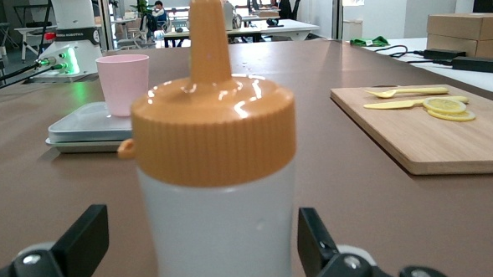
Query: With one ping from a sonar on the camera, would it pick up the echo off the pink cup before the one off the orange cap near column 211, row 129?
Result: no
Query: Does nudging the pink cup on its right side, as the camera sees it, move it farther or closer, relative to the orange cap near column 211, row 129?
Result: farther
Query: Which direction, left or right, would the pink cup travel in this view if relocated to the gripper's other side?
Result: right
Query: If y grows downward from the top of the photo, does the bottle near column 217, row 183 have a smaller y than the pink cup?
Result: no
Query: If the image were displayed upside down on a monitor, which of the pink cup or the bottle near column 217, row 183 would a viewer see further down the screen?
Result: the pink cup
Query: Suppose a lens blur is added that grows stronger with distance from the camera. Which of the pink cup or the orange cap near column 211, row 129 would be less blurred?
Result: the orange cap
